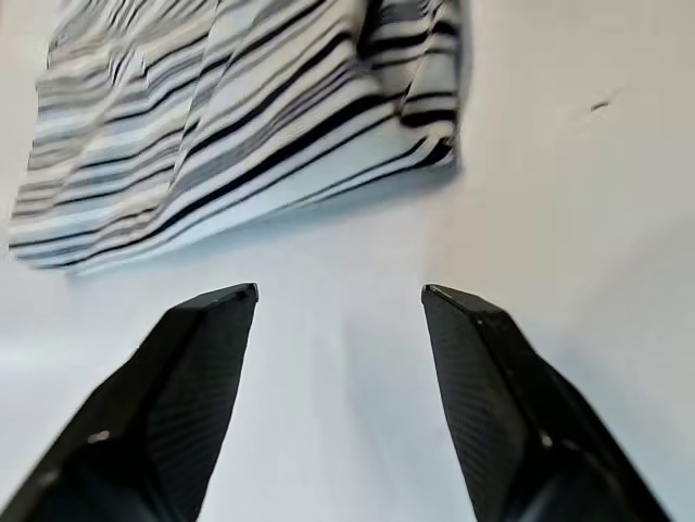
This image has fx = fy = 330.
The spot at (420, 98) appears at a camera distance of 12.1 cm.
The z-distance from the camera to the spot at (379, 230) is 12.6 cm.
Measured from the camera, the spot at (150, 183) is 20.6 cm away.
